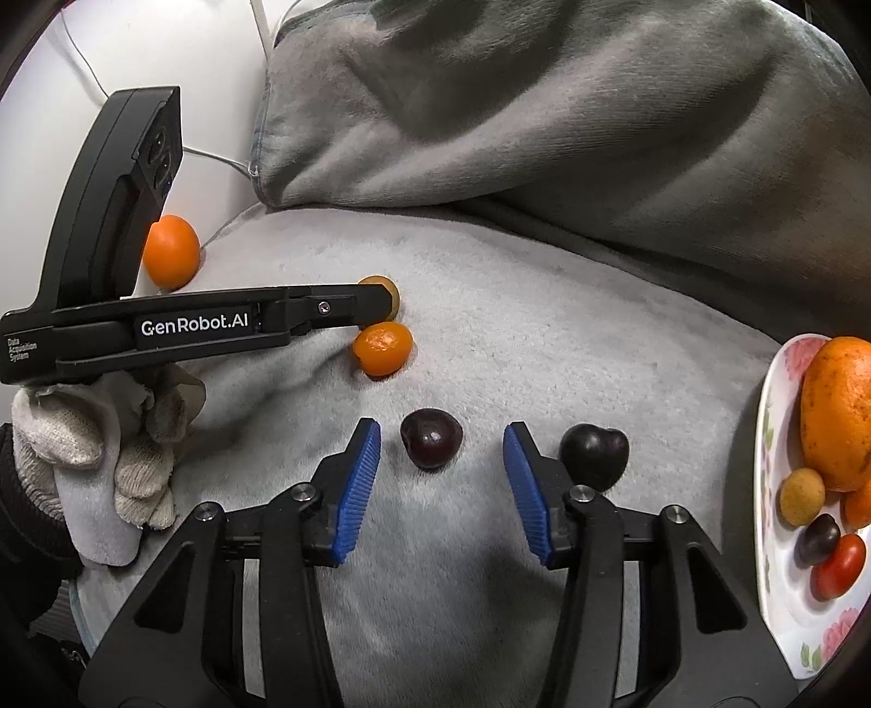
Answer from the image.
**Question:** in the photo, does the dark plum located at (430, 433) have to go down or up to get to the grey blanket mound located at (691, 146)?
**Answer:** up

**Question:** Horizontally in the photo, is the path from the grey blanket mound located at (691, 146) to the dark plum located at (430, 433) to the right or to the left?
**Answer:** left

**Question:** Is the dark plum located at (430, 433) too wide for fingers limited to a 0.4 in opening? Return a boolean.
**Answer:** true

